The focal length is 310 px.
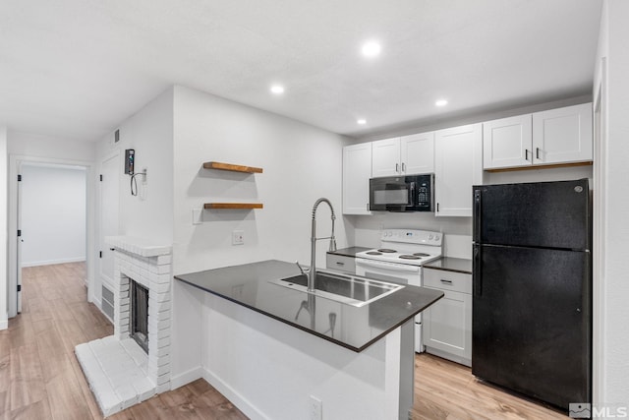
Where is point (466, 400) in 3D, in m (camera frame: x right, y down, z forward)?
(1.14, 1.43, 2.31)

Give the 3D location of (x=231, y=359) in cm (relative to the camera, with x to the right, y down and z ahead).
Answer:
(-62, 111, 228)

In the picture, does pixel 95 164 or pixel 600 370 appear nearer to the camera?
pixel 600 370

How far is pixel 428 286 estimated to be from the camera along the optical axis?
114 inches

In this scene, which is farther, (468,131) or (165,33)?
(468,131)

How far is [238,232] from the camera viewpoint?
281cm

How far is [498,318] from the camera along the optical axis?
242 cm

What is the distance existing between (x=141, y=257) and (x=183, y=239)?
1.67ft

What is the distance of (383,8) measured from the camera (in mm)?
1497

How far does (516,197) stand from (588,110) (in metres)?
0.87

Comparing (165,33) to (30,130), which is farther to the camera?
(30,130)

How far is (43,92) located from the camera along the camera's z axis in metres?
2.60

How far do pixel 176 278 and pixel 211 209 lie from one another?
0.62 m

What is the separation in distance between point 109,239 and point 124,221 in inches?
16.4

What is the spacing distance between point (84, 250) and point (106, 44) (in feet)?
25.7

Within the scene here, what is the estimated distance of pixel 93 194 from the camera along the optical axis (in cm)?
450

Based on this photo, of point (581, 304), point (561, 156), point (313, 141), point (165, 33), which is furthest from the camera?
point (313, 141)

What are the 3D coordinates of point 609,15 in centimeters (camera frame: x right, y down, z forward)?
(121, -79, 126)

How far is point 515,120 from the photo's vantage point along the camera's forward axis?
8.87 feet

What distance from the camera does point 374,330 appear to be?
1.33 meters

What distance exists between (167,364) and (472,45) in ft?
10.0

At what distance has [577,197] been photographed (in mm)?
2088

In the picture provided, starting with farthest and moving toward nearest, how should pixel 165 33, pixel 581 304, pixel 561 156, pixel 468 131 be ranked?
pixel 468 131 > pixel 561 156 > pixel 581 304 > pixel 165 33
